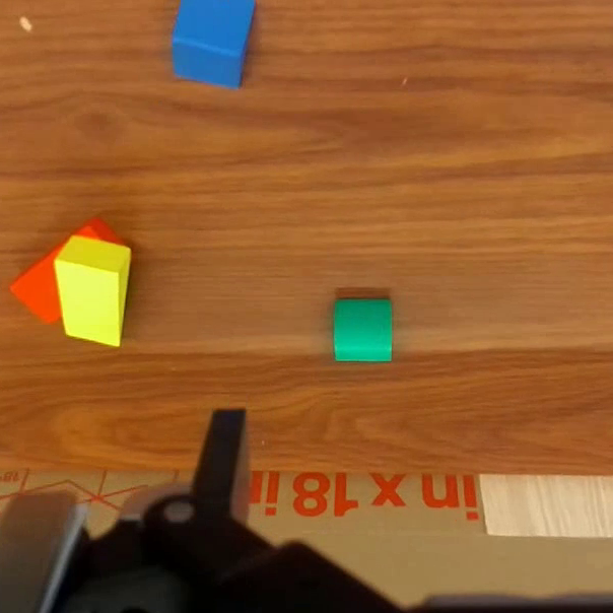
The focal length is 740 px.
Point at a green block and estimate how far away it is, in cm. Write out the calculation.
Pixel: (364, 337)
Endpoints: (362, 299), (362, 361)
Size in pixels = 361 - 299 = 62 px
Actual size ≈ 3.2 cm
Distance = focal length × actual size / size in pixels = 740 × 3.2 / 62 = 38.2 cm
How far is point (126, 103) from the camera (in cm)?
34.2
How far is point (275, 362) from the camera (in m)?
0.418
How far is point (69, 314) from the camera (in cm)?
38.1
